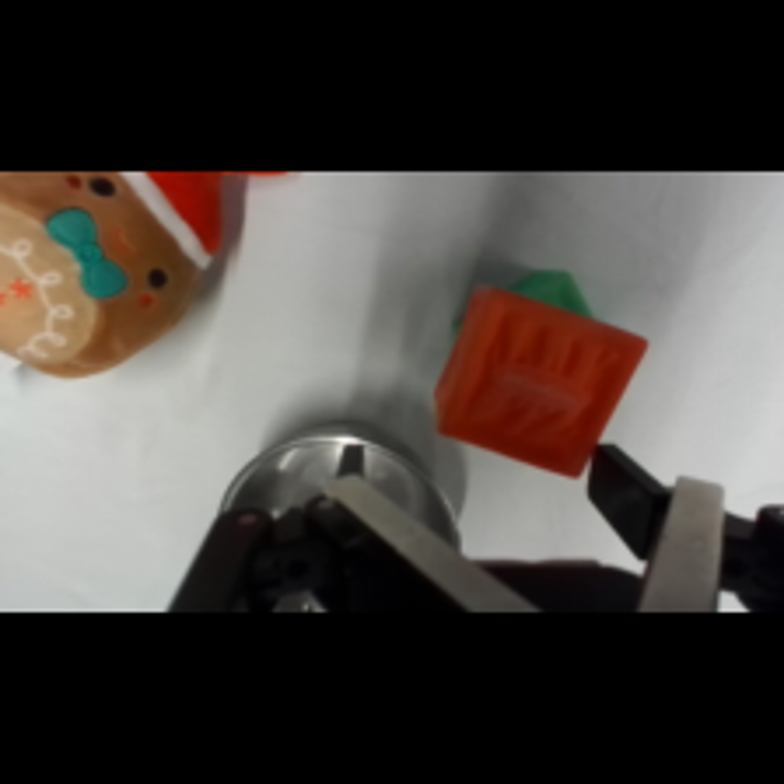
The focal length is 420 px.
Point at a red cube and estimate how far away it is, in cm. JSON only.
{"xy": [540, 383], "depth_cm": 14.9}
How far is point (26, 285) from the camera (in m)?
0.164
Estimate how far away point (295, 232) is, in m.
0.232
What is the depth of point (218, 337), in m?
0.250
